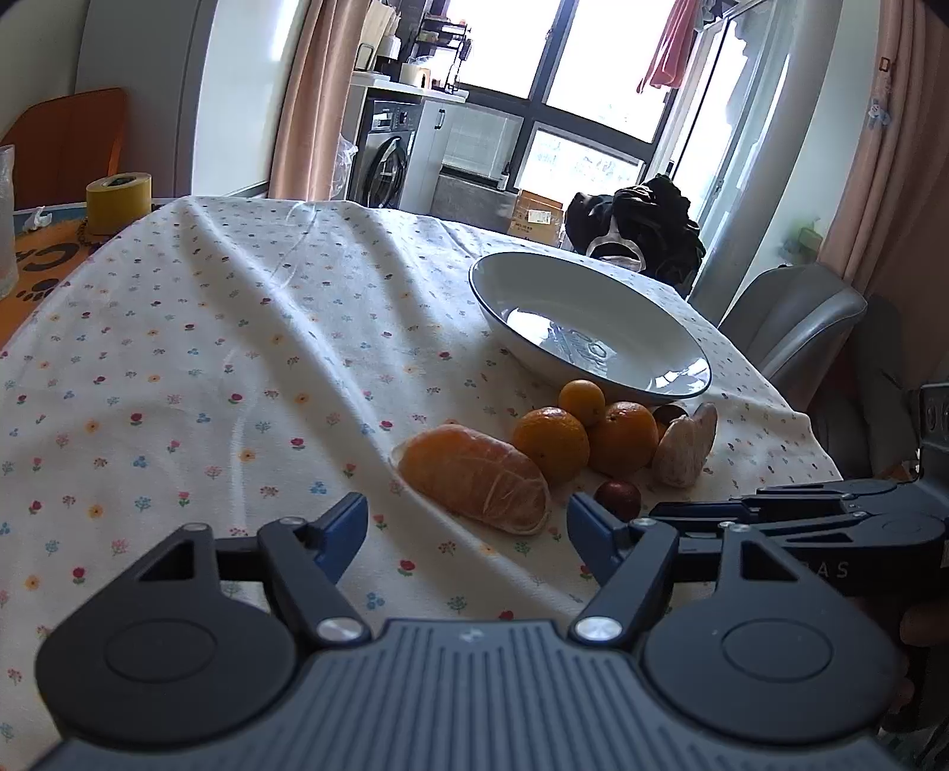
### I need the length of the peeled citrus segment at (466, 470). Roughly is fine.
About 0.07 metres

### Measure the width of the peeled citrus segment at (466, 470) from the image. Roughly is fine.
About 0.04 metres

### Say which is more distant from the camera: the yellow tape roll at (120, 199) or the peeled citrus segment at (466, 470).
The yellow tape roll

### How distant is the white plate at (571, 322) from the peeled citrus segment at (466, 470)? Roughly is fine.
About 0.22 metres

